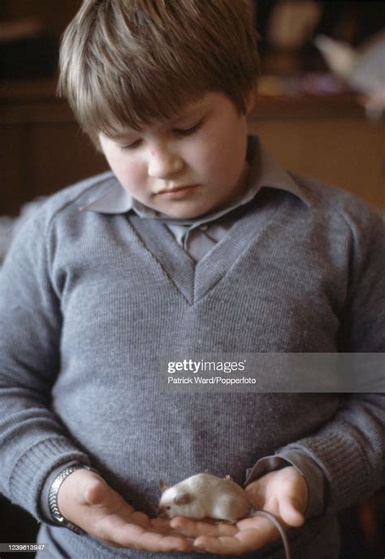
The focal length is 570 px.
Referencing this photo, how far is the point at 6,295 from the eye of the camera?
64 centimetres

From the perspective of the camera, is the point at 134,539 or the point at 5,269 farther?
the point at 5,269

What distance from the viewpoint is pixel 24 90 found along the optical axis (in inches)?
44.3

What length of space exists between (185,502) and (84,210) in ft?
1.08

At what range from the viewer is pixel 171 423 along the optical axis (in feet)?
1.81

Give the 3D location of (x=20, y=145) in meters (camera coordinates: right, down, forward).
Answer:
(-0.35, -0.27, 1.16)

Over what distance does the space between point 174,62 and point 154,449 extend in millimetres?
365

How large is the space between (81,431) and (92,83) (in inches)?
13.7

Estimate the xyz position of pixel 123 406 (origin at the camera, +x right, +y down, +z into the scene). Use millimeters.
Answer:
(-68, 126, 566)

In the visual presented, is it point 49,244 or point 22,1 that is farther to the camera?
point 22,1

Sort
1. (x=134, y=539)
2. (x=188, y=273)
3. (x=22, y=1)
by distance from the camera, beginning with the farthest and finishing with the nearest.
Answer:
(x=22, y=1) → (x=188, y=273) → (x=134, y=539)

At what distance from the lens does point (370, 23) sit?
1210 mm

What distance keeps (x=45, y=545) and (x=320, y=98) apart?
39.1 inches

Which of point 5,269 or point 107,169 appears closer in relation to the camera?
point 5,269

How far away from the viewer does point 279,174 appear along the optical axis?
0.64 metres

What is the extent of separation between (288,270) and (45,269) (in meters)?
0.26

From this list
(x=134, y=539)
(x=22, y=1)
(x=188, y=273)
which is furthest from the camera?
(x=22, y=1)

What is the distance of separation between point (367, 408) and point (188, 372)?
203 mm

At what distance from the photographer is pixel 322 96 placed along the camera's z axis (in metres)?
1.21

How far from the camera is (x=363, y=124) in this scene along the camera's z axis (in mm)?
1257

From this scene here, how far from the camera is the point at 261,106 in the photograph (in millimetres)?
1213

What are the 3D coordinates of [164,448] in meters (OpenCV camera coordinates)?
(-0.03, 0.16, 0.55)

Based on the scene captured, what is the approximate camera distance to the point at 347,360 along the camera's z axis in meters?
0.63
